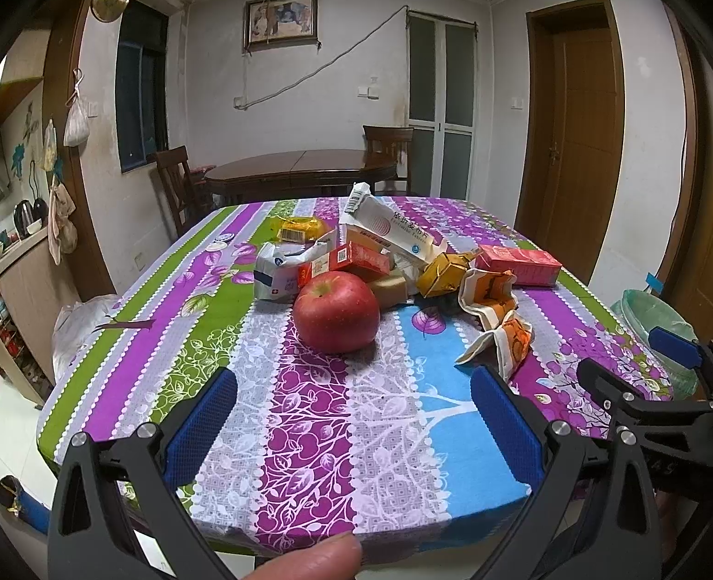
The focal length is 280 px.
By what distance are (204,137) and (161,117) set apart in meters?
0.451

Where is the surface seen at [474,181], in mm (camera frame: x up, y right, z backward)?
(1011, 1101, -2341)

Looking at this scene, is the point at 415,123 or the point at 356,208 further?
the point at 415,123

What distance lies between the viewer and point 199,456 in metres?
0.070

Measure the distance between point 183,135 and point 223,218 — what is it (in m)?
1.957

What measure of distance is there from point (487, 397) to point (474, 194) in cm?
271.7

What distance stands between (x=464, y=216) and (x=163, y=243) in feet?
6.204

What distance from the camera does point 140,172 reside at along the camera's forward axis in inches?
51.09

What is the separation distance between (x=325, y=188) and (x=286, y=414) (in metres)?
1.095

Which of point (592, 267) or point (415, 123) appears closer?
point (592, 267)

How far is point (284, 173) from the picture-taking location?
110.3cm

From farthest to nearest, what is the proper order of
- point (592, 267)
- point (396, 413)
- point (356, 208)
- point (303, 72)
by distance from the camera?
point (303, 72)
point (592, 267)
point (356, 208)
point (396, 413)

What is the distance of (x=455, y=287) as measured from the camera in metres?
0.290

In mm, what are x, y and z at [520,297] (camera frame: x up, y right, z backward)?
(-10, 220, -334)

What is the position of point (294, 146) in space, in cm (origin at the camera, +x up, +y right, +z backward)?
(116.4, -50.2, -204.1)

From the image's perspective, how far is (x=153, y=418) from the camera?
7.00 inches

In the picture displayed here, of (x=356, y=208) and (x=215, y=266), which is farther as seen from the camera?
(x=215, y=266)

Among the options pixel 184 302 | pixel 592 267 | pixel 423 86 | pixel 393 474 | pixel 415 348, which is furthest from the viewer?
pixel 423 86

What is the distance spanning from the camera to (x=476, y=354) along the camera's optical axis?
0.226 meters

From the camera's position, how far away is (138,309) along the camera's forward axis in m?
0.312

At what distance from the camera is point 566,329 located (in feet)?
0.902

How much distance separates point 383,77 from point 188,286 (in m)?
2.277

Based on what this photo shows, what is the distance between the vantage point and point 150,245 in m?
1.467
